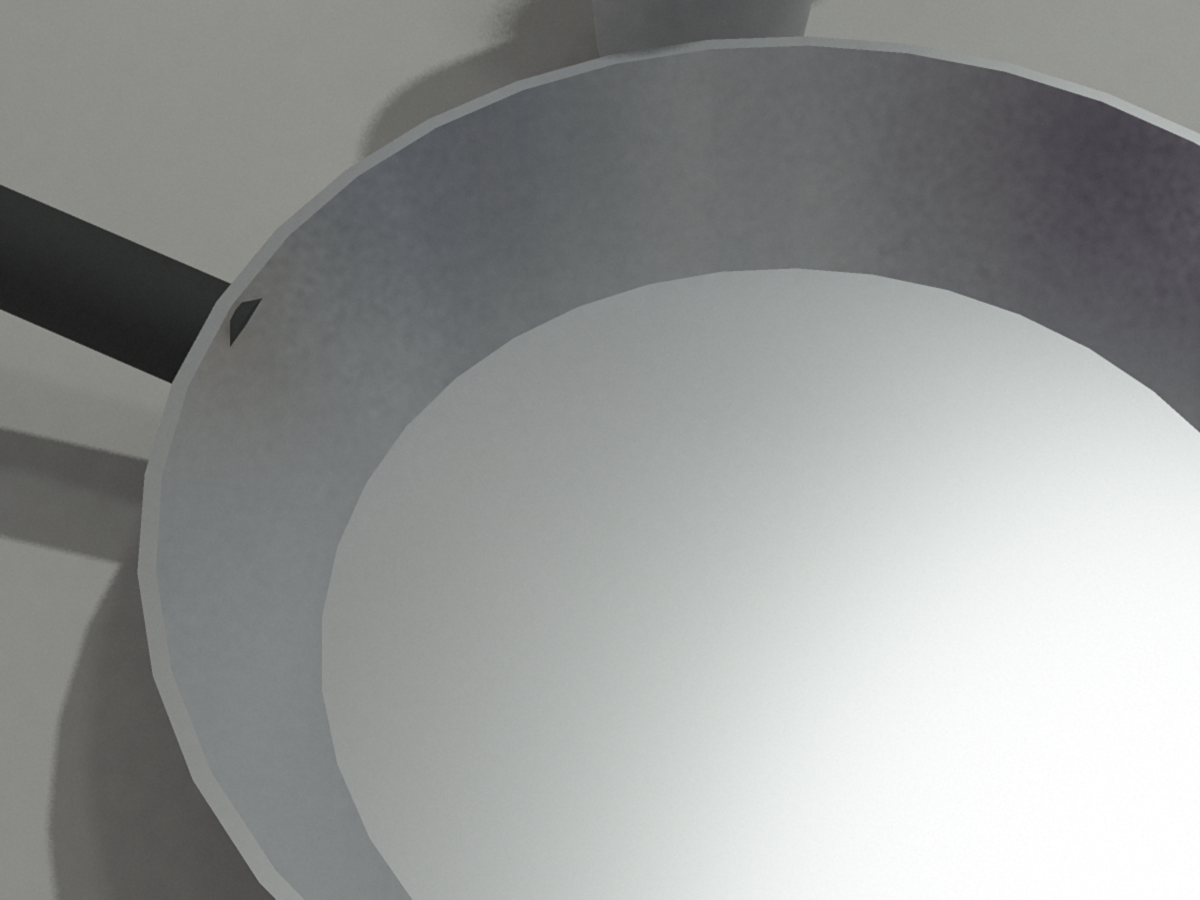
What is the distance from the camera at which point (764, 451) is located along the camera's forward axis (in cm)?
42.5

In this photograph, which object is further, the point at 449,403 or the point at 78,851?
the point at 449,403

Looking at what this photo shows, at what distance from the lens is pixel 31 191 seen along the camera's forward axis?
18.67 inches

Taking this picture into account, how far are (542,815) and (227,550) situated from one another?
72 millimetres

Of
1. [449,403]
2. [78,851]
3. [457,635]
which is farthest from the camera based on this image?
[449,403]

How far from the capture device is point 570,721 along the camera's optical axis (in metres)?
0.383

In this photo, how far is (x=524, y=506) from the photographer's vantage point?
0.415 m

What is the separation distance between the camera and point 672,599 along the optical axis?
40.1 centimetres

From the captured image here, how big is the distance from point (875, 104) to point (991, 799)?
15.1 centimetres

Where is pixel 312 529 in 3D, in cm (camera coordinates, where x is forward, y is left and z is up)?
(40.2, 5.4, -1.5)

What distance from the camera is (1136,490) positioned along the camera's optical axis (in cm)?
42.0

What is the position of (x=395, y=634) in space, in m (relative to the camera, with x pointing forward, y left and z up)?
(0.395, 0.038, -0.034)

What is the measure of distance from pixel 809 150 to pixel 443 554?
0.119 m

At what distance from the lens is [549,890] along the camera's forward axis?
0.362 m

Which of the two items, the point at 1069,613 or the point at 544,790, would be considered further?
the point at 1069,613

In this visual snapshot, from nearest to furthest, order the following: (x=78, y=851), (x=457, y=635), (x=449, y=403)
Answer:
1. (x=78, y=851)
2. (x=457, y=635)
3. (x=449, y=403)

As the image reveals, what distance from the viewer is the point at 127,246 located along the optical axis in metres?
0.397

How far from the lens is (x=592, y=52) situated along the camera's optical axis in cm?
50.8

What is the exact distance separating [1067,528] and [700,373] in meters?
0.080

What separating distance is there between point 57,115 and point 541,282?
0.129 meters

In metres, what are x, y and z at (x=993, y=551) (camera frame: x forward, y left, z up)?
(0.410, -0.075, -0.019)

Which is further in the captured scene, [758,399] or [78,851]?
[758,399]

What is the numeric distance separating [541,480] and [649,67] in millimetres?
89
